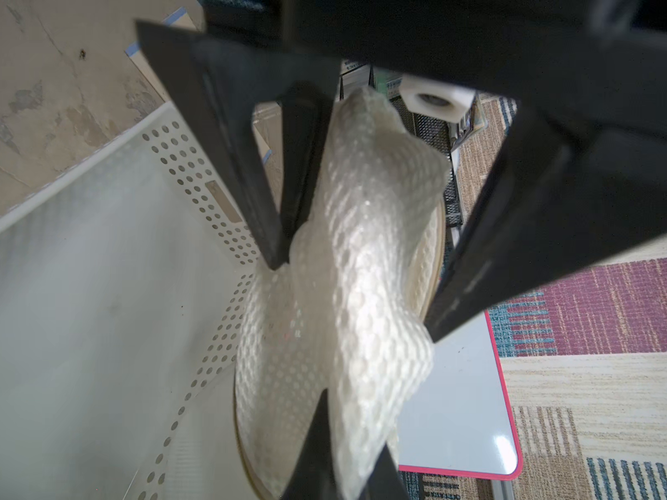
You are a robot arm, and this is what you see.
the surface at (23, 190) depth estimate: 26 cm
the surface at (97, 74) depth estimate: 33 cm
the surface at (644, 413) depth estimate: 42 cm
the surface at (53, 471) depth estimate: 25 cm
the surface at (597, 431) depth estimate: 44 cm
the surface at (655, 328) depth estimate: 42 cm
